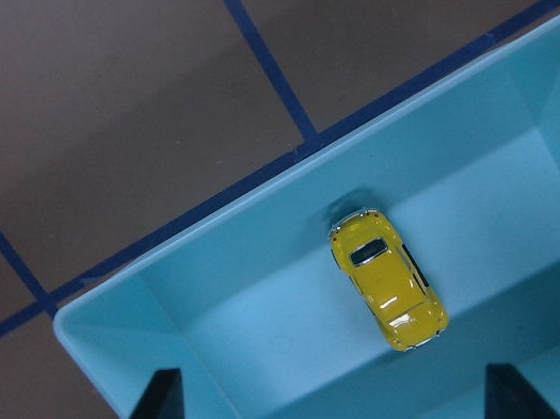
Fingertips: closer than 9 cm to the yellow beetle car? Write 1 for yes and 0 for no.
0
